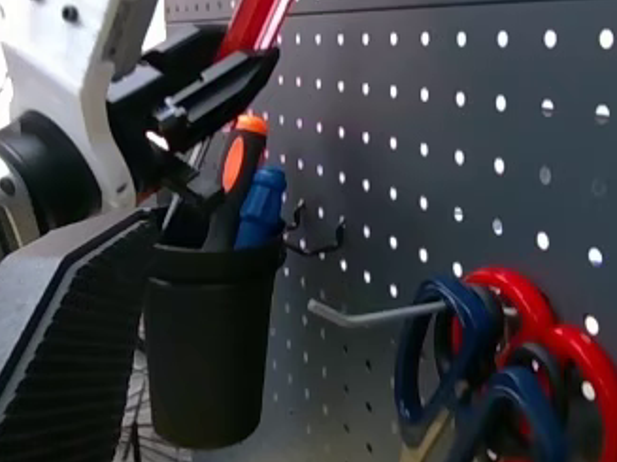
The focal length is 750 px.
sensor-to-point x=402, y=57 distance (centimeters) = 31
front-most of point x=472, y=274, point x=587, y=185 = point x=587, y=185
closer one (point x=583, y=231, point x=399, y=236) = point x=583, y=231
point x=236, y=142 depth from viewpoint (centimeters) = 39
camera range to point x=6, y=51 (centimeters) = 25
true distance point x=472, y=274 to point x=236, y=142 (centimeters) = 16
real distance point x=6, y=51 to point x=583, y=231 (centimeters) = 20
